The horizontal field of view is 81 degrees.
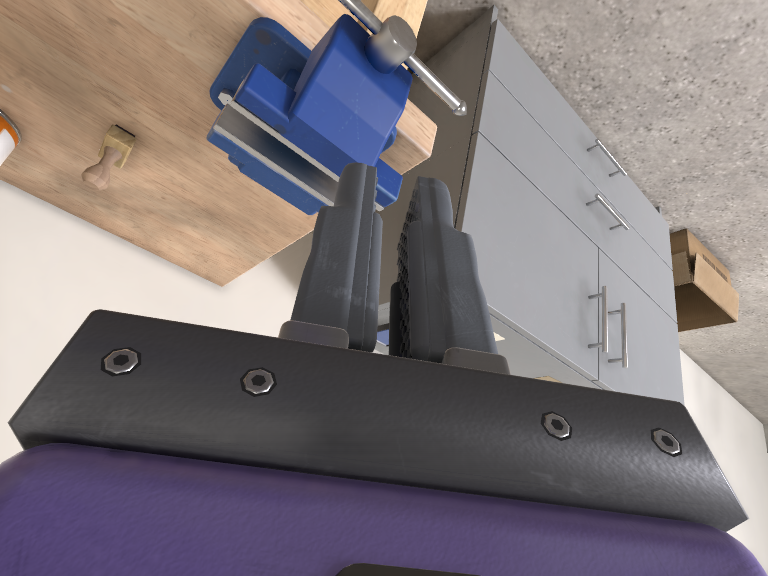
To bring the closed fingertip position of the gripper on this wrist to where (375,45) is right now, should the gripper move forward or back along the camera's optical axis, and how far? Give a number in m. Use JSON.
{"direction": "forward", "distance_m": 0.180}

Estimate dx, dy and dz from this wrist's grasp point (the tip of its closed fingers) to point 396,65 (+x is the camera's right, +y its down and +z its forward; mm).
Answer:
(8, -141, 190)

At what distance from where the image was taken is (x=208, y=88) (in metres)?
0.477

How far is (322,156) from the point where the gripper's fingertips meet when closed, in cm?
21.4

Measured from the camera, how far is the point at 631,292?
4.158ft

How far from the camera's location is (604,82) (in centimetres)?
130.2

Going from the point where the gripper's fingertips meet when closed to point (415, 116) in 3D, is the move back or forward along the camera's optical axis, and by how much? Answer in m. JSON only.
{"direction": "forward", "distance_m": 0.341}

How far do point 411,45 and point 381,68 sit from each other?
27 millimetres

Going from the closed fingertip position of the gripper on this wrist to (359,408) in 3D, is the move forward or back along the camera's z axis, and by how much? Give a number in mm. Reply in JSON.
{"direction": "back", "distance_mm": 90}

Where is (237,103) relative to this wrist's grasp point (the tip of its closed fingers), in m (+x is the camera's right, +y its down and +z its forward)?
(-0.104, -0.103, 0.167)

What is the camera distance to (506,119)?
1.038 m

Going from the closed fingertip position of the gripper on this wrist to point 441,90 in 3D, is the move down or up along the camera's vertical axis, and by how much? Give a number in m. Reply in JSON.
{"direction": "up", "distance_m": 0.130}

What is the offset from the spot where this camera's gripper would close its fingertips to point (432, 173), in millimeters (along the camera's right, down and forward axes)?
(107, -230, 863)

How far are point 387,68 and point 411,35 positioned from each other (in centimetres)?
2.8

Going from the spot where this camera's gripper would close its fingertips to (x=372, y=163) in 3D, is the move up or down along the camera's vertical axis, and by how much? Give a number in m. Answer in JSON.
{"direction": "up", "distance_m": 0.070}

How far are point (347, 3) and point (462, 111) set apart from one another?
0.119 meters

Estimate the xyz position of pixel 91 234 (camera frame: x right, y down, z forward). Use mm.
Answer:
(-530, -97, 820)

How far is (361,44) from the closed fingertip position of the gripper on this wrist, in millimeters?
250

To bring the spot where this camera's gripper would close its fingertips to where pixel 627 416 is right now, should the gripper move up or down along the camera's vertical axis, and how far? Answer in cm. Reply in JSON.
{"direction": "down", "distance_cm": 4.7}

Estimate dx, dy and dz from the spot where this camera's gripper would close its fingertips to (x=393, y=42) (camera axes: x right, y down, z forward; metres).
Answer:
(0.005, -0.148, 0.171)
